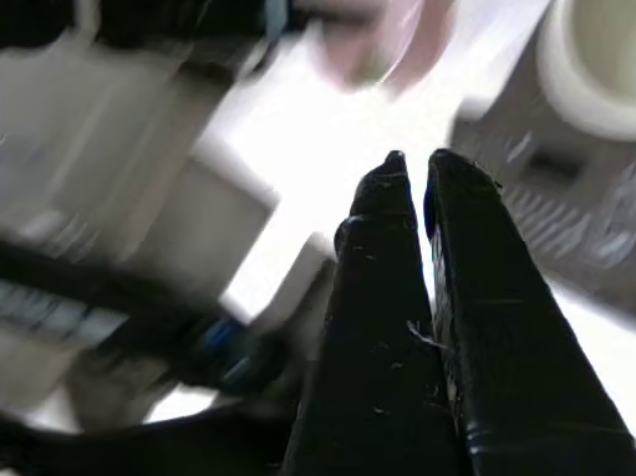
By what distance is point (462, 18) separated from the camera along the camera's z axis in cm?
92.5

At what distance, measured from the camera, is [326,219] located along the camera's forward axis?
981 mm

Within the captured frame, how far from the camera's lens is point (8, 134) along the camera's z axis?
1.38 meters

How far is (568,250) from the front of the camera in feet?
1.31
